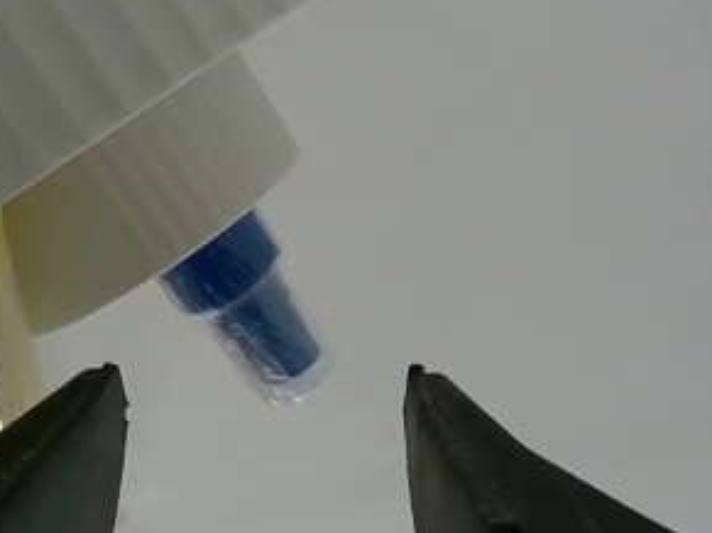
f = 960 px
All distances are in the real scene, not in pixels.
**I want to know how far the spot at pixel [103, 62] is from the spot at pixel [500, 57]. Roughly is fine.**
About 59 centimeters apart.

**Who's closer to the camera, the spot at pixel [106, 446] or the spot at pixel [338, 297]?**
The spot at pixel [106, 446] is nearer the lens.

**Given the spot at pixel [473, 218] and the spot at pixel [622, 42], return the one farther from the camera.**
The spot at pixel [473, 218] is deeper.

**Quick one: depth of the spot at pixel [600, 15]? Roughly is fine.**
It's 63 centimeters away.

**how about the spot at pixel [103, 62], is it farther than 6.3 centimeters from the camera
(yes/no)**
Yes.

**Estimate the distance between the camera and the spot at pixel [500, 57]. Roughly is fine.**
The depth is 67 centimeters.

